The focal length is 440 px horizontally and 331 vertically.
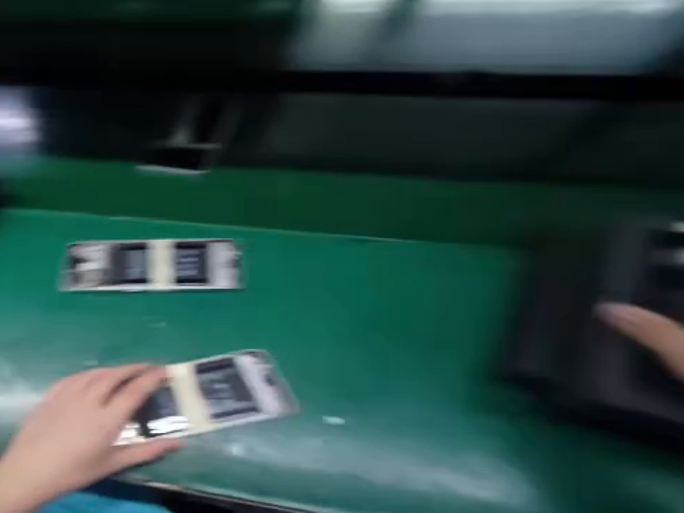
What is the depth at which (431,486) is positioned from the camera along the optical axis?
0.367 metres

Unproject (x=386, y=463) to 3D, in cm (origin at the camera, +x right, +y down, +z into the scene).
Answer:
(4.0, 20.4, 36.3)

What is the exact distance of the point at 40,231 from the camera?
40.2cm

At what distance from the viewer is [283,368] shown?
15.29 inches

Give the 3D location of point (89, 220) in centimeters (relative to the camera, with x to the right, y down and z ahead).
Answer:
(-23.8, -6.6, 43.3)

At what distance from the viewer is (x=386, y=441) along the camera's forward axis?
37.3 cm

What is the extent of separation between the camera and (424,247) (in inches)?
21.14

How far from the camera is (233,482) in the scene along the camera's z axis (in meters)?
0.313

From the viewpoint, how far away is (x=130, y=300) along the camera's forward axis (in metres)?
0.385

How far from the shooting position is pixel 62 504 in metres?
0.380

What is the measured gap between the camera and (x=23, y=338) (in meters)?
0.322
